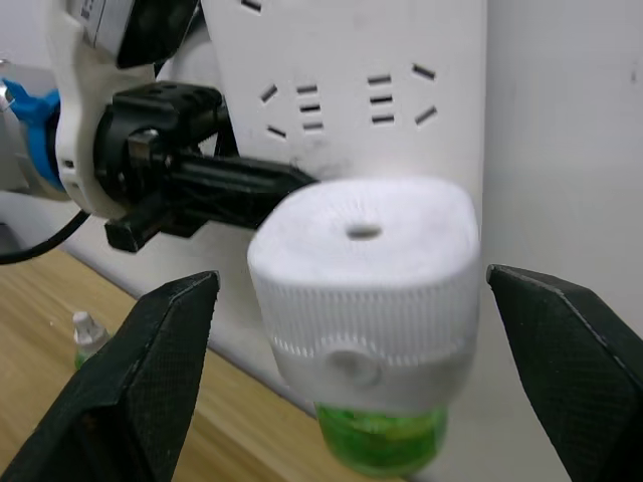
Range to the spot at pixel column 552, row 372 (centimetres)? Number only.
7.5
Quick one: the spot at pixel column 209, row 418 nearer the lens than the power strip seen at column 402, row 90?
No
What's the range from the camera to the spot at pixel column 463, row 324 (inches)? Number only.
3.5
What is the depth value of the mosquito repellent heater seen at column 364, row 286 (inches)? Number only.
3.1
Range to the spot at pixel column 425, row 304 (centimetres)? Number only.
8.2
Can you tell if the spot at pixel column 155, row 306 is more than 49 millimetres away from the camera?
Yes
